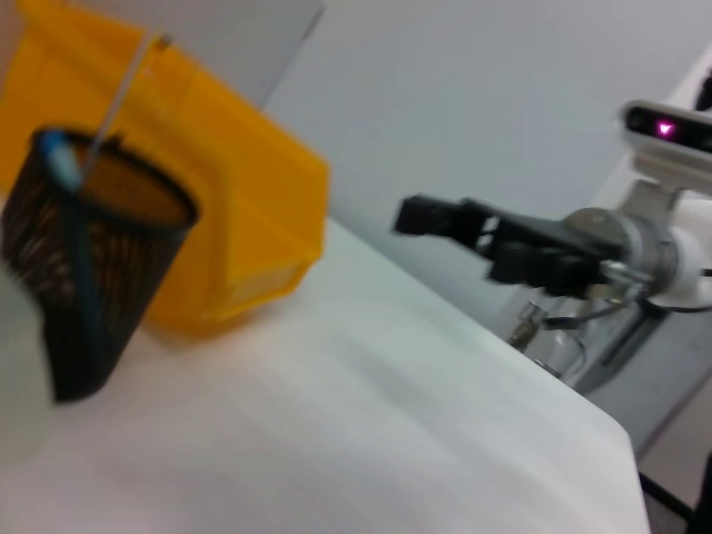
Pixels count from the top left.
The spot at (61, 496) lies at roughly 0.289 metres from the camera.
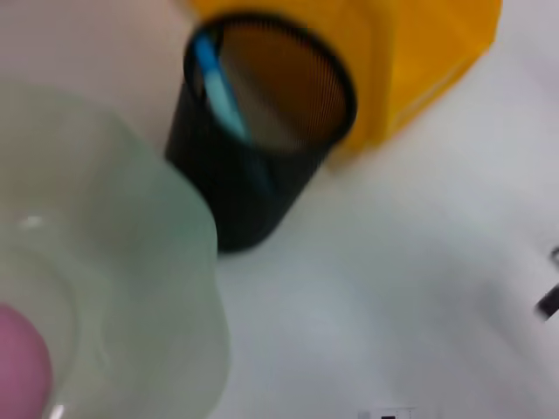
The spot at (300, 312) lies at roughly 0.313 metres from the camera.
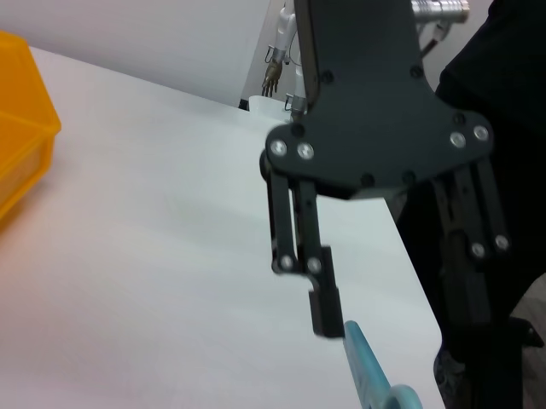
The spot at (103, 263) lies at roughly 0.393 metres from the camera.
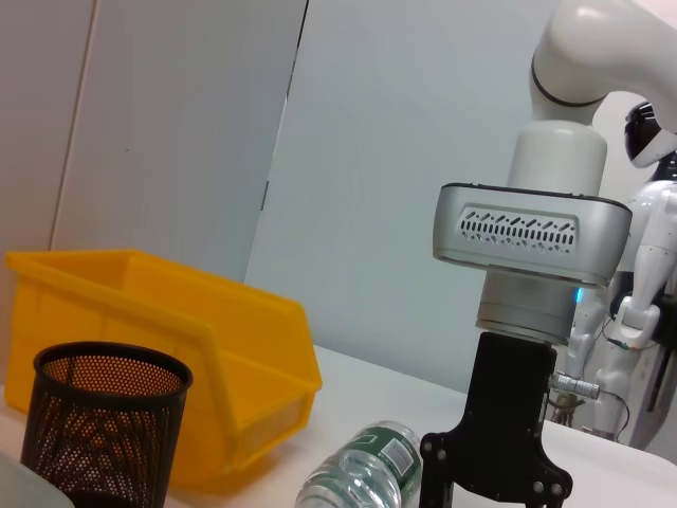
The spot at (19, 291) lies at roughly 0.484 metres from the camera.
